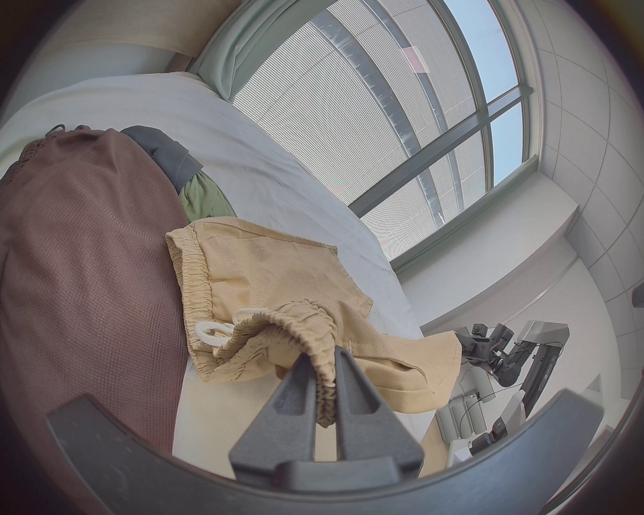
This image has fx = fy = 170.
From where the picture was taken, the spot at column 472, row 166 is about 1.32 meters away.
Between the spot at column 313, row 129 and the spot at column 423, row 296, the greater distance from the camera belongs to the spot at column 423, row 296.
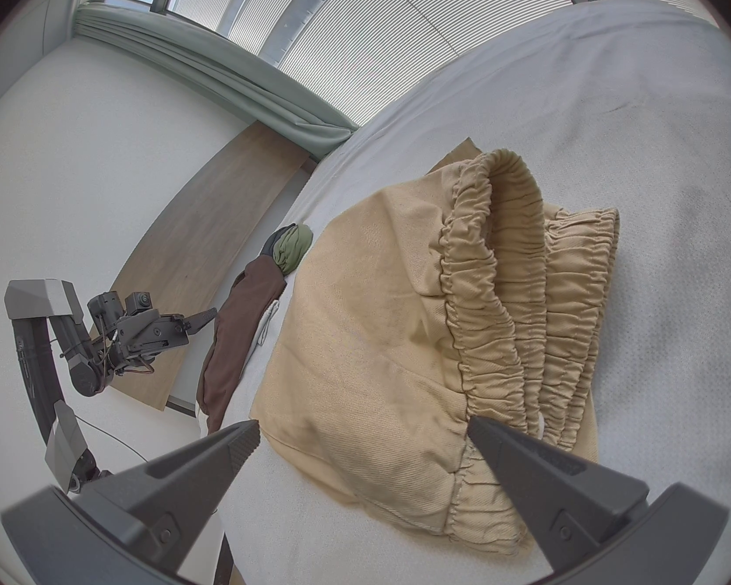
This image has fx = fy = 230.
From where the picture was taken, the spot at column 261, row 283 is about 0.47 meters away.
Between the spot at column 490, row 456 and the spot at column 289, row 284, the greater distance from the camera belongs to the spot at column 289, row 284.
